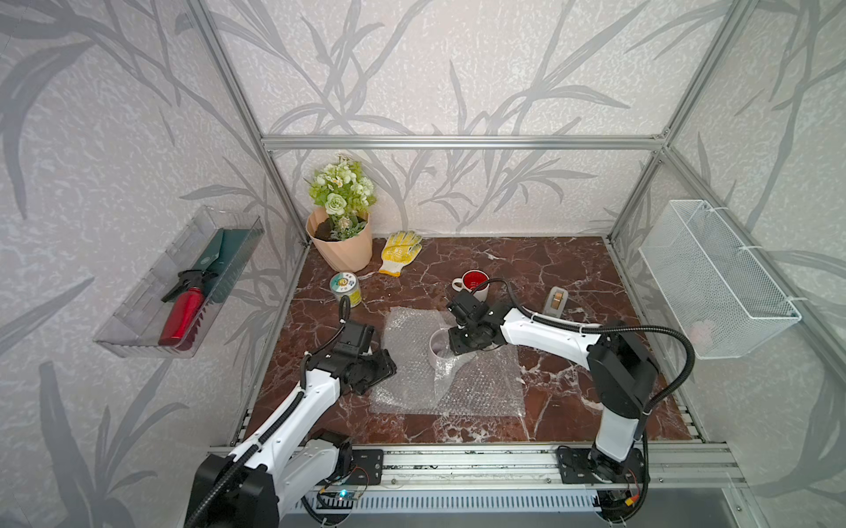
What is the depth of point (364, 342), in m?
0.686
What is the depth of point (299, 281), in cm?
110.7
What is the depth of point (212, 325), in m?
0.626
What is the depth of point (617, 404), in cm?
48.9
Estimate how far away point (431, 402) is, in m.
0.810
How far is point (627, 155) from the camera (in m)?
1.021
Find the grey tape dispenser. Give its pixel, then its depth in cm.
(558, 296), 99.4 cm
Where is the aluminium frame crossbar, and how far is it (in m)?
(652, 142), 0.954 m
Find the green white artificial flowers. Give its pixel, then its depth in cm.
(346, 198), 96.3 cm
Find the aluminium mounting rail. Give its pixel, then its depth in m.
(678, 465), 0.766 m
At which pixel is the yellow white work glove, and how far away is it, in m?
(401, 248), 1.177 m
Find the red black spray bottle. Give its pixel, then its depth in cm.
(187, 298), 62.3 cm
